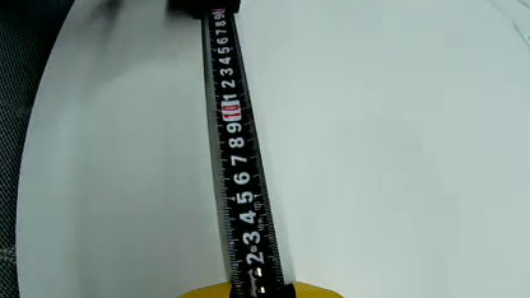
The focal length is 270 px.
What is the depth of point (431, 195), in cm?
13.5
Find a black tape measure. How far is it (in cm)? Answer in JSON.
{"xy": [243, 206], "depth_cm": 11.9}
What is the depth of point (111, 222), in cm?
13.3
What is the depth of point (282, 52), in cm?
17.3
